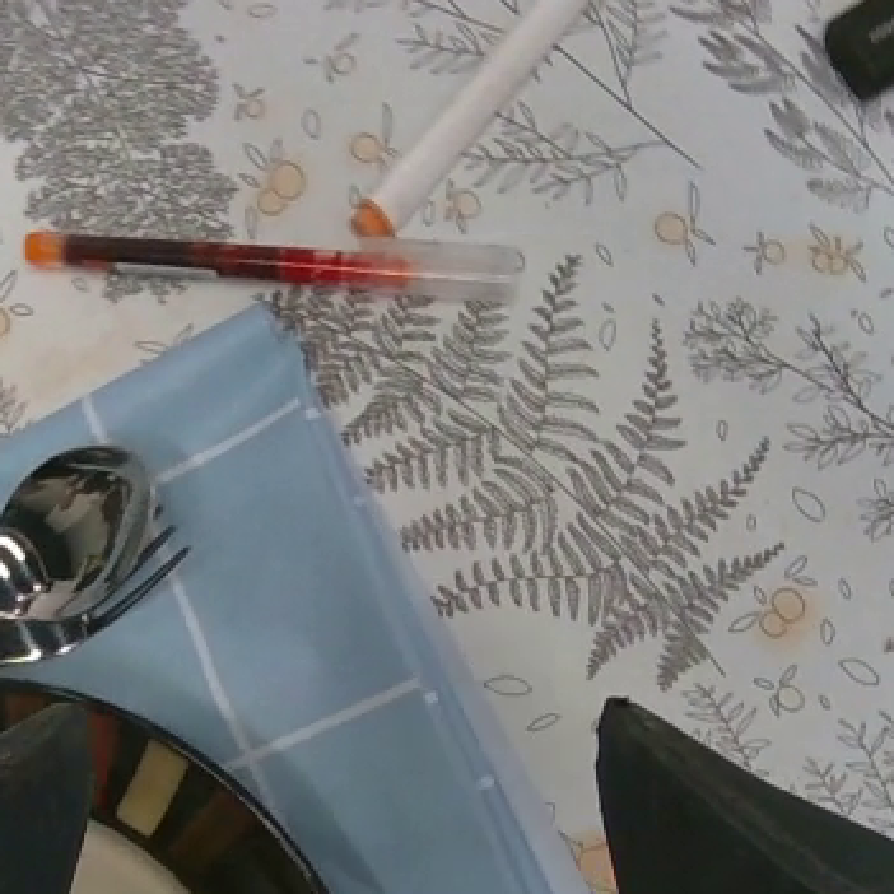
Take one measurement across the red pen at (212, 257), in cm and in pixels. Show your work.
Real span ≈ 14.0 cm
Edges: (26, 248), (517, 274)
Apparent span = √((517 - 26)² + (274 - 248)²) = 492 px
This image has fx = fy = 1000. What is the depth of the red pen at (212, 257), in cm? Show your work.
Depth = focal length · real span / apparent span = 1000 · 14.0 / 492 = 28.5 cm
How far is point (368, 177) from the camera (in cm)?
28.3
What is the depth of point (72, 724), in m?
0.14
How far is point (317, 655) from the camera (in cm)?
26.7
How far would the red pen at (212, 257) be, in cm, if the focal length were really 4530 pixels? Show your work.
Depth = focal length · real span / apparent span = 4530 · 14.0 / 492 = 128.9 cm
